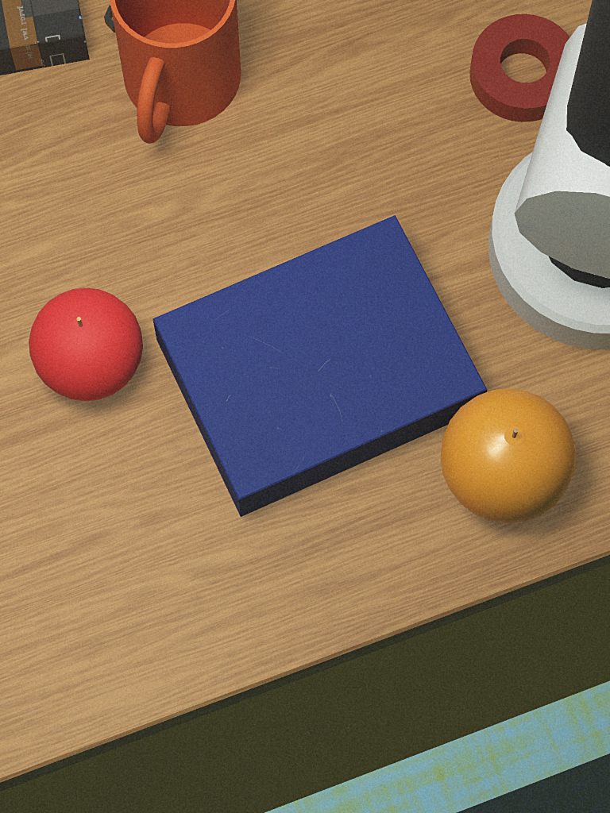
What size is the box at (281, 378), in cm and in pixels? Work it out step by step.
True size ≈ 16.5 cm
Opposite edges: (194, 418), (443, 307)
Size in pixels = √((443 − 194)² + (418 − 307)²) = 273 px
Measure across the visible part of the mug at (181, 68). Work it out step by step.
True size ≈ 7.5 cm
Opposite edges: (122, 72), (240, 65)
Size in pixels = √((240 − 122)² + (72 − 65)²) = 118 px
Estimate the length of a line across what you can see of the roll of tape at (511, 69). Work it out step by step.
True size ≈ 7.1 cm
Opposite edges: (497, 115), (530, 14)
Size in pixels = √((530 − 497)² + (115 − 14)²) = 106 px
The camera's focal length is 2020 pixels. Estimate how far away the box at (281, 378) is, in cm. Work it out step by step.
Depth = focal length × true size ÷ size in pixels = 2020 × 16.5 ÷ 273 = 122.1 cm
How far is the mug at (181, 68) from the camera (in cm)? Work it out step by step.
Depth = focal length × true size ÷ size in pixels = 2020 × 7.5 ÷ 118 = 128.4 cm
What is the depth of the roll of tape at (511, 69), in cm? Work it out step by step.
Depth = focal length × true size ÷ size in pixels = 2020 × 7.1 ÷ 106 = 135.3 cm
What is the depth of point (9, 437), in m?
1.24
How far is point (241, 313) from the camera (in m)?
1.22
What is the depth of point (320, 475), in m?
1.21
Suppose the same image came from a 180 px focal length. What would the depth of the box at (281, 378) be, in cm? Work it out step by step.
Depth = focal length × true size ÷ size in pixels = 180 × 16.5 ÷ 273 = 10.9 cm
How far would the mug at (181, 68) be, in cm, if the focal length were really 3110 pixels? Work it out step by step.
Depth = focal length × true size ÷ size in pixels = 3110 × 7.5 ÷ 118 = 197.7 cm
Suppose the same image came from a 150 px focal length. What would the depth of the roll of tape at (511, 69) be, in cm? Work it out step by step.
Depth = focal length × true size ÷ size in pixels = 150 × 7.1 ÷ 106 = 10.0 cm
